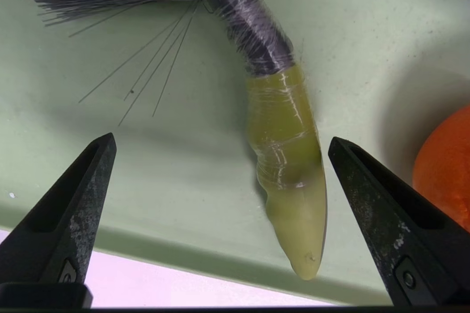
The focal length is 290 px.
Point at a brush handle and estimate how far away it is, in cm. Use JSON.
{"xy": [282, 133], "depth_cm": 11.4}
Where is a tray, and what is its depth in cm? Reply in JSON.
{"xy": [391, 46], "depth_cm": 13.0}
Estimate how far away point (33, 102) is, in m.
0.137
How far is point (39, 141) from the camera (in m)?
0.145
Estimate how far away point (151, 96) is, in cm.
13.7
